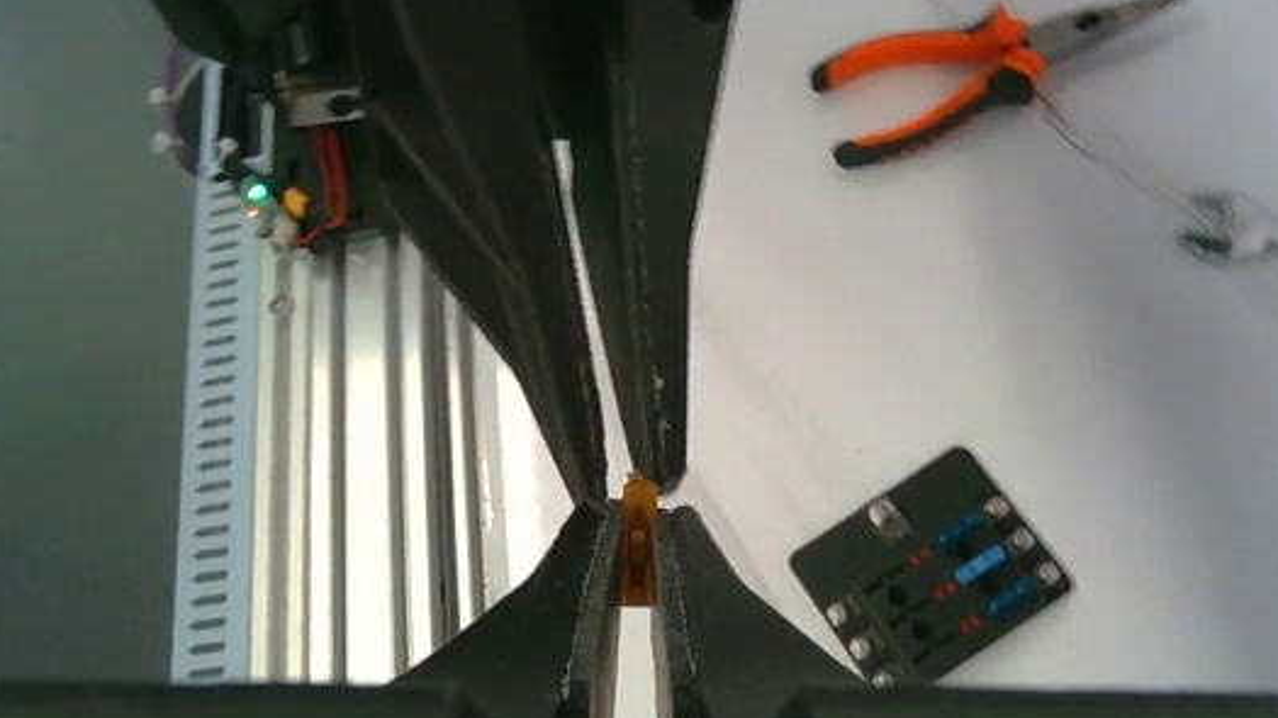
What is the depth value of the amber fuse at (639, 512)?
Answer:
13.8 centimeters
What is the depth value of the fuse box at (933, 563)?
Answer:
35.8 centimeters
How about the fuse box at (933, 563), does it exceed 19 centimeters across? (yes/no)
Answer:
No
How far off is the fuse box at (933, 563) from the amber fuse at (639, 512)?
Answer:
24.9 centimeters
